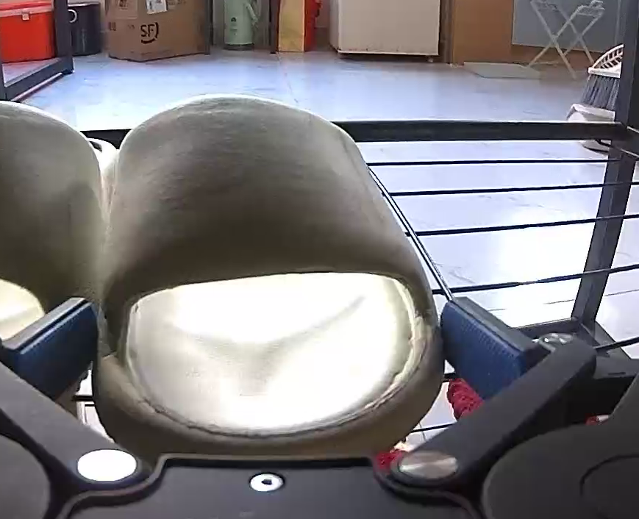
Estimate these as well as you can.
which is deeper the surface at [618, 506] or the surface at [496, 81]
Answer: the surface at [496, 81]
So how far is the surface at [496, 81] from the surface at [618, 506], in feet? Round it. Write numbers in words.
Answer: eight feet
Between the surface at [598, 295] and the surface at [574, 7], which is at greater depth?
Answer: the surface at [574, 7]
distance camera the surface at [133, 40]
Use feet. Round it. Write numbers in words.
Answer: eight feet
